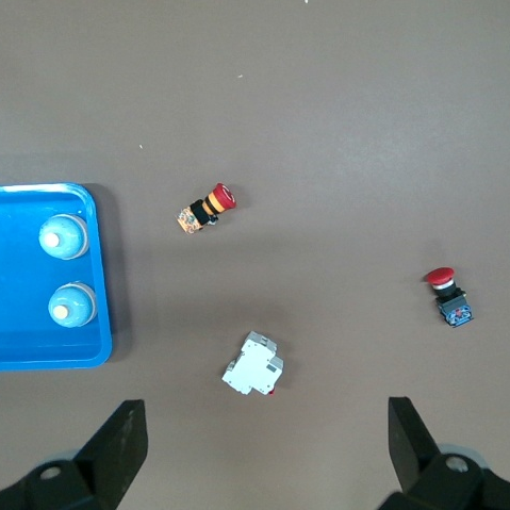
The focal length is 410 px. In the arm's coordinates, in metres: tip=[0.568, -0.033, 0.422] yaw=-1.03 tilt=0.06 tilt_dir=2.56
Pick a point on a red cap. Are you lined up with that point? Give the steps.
Red cap: pixel (221, 193)
Spot straight below the gripper: (298, 256)
Gap right in the image ≈ -0.099 m
Gap up in the image ≈ 0.090 m
Image right, in the arm's axes = (cos(yaw), sin(yaw)) = (cos(-1.03), sin(-1.03)) = (0.515, -0.857)
Image up, in the arm's axes = (-sin(yaw), cos(yaw)) = (0.857, 0.515)
Move = gap right · image right + gap up · image up = -0.099 · (0.515, -0.857) + 0.090 · (0.857, 0.515) = (0.026, 0.131) m
New position = tip + move = (0.568, -0.033) + (0.026, 0.131) = (0.594, 0.098) m
Distance to move = √(0.026² + 0.131²) = 0.134 m
Lined up (within 0.02 m)? 0.134 ≥ 0.02, so no
